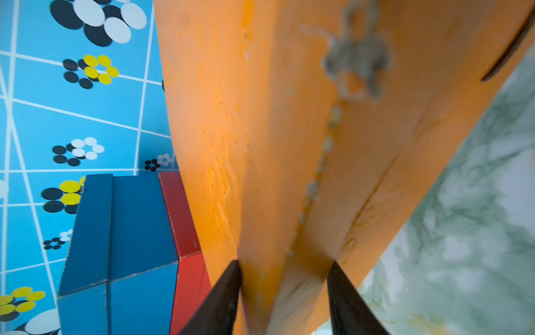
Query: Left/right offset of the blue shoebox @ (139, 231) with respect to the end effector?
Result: 222 millimetres to the left
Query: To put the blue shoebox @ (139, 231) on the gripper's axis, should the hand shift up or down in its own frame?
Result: down
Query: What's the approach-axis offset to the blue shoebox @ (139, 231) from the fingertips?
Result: 155 millimetres
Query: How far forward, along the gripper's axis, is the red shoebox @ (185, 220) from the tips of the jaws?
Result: 193 millimetres
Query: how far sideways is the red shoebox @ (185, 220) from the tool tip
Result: 167 millimetres to the left
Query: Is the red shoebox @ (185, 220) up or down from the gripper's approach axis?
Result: down
